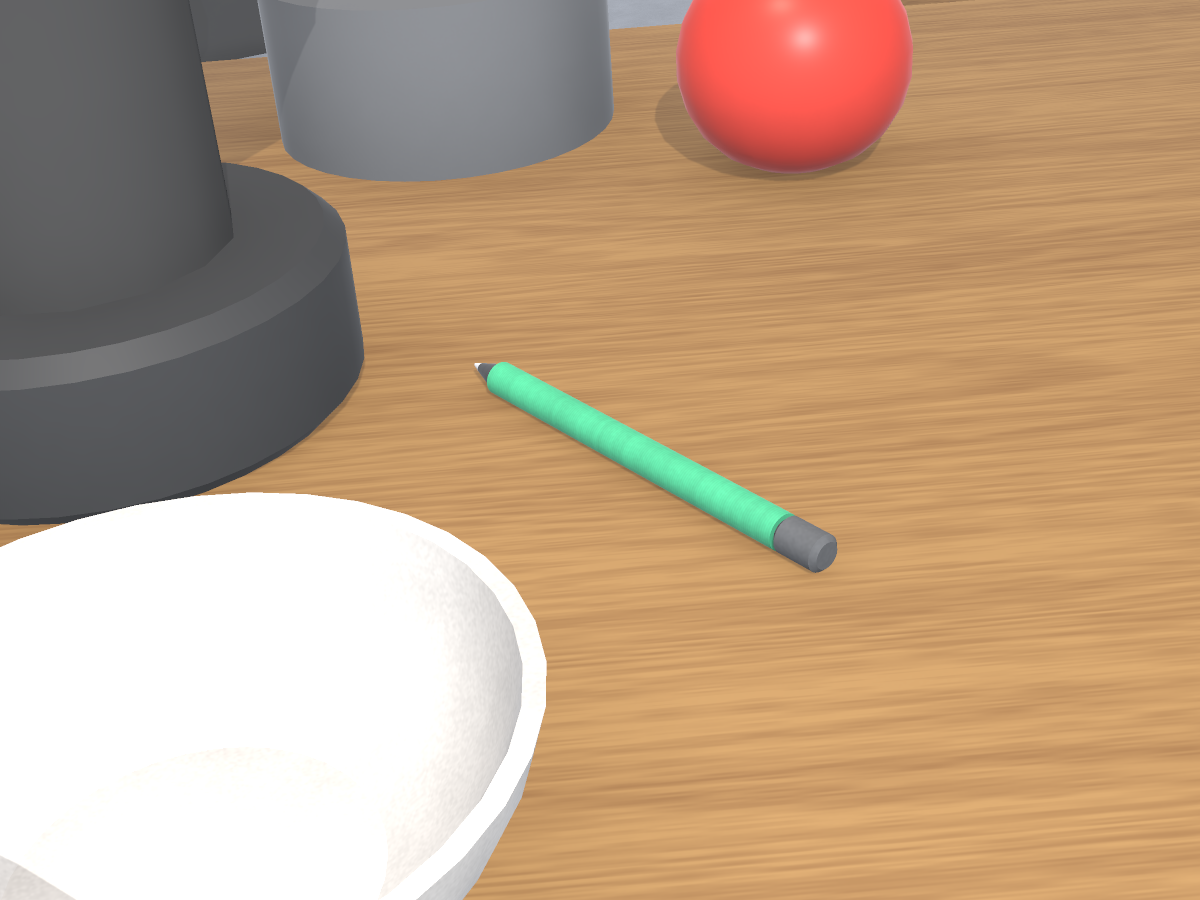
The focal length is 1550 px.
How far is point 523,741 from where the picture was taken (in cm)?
18.3

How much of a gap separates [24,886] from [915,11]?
442mm

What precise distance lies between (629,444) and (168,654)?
3.82 inches

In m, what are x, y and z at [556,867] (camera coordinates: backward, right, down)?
(-0.210, -0.006, 0.057)

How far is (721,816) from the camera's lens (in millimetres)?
216

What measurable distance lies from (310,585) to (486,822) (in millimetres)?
71

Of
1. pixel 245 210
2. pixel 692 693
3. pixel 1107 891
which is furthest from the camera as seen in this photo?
pixel 245 210

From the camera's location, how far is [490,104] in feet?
1.399

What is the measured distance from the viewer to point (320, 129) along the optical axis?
0.438 metres

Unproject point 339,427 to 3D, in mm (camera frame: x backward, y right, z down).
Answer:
(-318, -53, -5)

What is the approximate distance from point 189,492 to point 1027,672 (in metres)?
0.157

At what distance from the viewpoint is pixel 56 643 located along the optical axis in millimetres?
228

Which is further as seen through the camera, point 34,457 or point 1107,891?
point 34,457

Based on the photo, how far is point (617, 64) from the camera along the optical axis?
51.6 centimetres

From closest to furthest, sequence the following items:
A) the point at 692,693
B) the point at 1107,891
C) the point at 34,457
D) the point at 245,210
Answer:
the point at 1107,891 → the point at 692,693 → the point at 34,457 → the point at 245,210

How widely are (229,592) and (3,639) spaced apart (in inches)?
1.28

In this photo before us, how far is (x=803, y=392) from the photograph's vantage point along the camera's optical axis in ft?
1.043

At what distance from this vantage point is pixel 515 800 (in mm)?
180

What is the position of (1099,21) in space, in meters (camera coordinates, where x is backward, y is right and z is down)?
(-0.523, 0.168, -0.144)

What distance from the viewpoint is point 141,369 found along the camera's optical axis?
27.8cm

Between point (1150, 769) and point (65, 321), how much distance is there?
20.1 centimetres

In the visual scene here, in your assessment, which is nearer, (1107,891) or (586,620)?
(1107,891)

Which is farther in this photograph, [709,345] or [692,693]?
[709,345]
